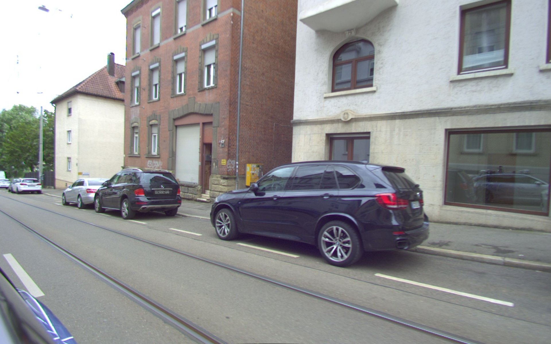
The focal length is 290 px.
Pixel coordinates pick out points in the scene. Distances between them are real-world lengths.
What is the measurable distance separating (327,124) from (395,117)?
2.17 metres

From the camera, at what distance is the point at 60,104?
3160 cm

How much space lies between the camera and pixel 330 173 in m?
6.50

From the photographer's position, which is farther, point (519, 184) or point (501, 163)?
point (501, 163)

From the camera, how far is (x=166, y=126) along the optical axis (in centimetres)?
1627

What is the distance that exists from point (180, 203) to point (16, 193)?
25.8 meters

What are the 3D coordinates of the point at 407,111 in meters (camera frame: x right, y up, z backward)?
(3.71, 1.59, -7.79)

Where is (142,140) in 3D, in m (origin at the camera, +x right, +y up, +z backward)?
(-8.21, 1.89, -18.30)

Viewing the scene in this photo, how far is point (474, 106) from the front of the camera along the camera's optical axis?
6.84 metres

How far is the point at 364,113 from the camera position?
8.53m

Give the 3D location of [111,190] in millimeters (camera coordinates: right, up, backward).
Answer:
(-6115, -724, -10951)

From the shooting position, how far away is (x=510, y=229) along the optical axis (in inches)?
249

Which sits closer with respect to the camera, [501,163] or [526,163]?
[526,163]

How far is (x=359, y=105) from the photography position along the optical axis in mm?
8747

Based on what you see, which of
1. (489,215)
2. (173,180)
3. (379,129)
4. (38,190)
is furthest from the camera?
(38,190)

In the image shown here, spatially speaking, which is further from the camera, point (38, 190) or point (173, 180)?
point (38, 190)

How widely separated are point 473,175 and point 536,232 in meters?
4.59

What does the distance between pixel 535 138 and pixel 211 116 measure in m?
12.5

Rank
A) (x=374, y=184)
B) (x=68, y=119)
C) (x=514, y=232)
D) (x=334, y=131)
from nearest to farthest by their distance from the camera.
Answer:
(x=374, y=184) < (x=514, y=232) < (x=334, y=131) < (x=68, y=119)

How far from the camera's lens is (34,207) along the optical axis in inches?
575

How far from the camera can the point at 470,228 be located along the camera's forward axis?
6675 mm

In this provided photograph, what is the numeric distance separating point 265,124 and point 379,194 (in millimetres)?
10824

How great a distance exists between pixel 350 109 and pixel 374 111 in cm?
74
